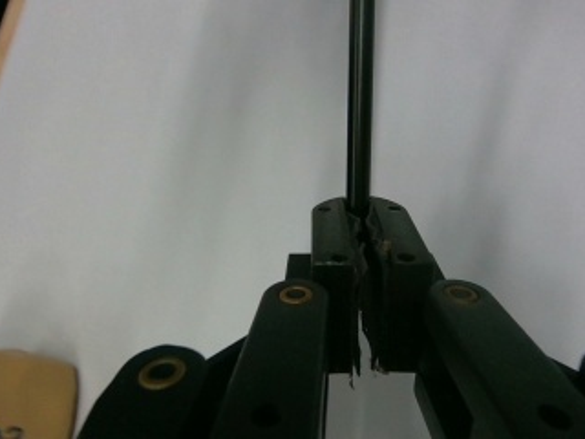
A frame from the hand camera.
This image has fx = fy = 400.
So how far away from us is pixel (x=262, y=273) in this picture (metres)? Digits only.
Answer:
0.156
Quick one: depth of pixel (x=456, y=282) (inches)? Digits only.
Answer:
2.9
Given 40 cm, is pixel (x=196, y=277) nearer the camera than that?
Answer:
yes
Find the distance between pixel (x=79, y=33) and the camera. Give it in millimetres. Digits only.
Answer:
295
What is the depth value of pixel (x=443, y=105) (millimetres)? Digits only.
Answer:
134
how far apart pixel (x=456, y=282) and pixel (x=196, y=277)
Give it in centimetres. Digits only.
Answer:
12.3
